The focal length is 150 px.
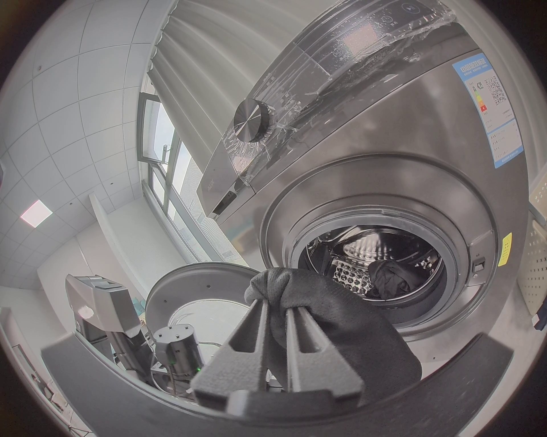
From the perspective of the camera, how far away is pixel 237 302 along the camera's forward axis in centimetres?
31.6

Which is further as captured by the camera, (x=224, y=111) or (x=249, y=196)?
(x=224, y=111)

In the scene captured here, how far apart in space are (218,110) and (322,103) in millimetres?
974

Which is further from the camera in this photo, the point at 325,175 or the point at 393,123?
the point at 325,175

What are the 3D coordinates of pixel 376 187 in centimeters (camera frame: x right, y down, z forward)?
(12.1, -3.7, 15.0)

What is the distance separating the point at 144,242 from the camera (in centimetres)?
272.3

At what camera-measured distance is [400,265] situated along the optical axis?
0.988ft

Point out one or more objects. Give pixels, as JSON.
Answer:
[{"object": "cloth", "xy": [336, 324]}]

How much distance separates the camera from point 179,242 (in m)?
2.985

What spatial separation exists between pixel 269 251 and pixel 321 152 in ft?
0.786

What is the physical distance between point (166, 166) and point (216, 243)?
159.5 cm

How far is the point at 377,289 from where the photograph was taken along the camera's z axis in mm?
314

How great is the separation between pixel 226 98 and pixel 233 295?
101.6 cm

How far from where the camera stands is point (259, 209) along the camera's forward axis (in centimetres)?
27.0

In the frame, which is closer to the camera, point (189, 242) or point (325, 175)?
point (325, 175)

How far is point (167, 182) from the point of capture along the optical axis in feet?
7.459

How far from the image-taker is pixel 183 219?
2.401 meters

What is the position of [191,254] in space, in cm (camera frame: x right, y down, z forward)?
(-191.9, 84.6, 309.9)
